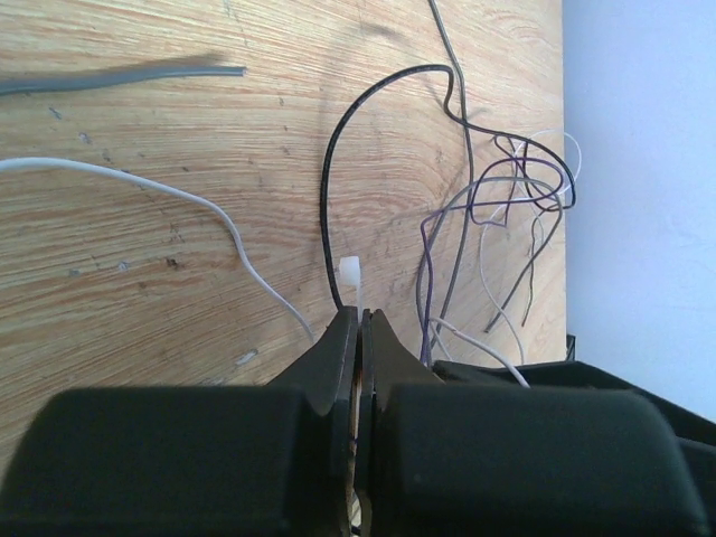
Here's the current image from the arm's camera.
For this image, determine the depth of the spot at (x=564, y=270). -> I'd estimate 654 mm.
Depth estimate for the spot at (x=168, y=361), please. -> 122 mm.
the camera and the spot at (x=641, y=190) more than 1000 mm apart? -> no
So how far away from us is the spot at (x=529, y=493) in this picture? -> Its depth is about 29 mm.
depth from camera for the spot at (x=391, y=237) -> It's roughly 222 mm from the lens.
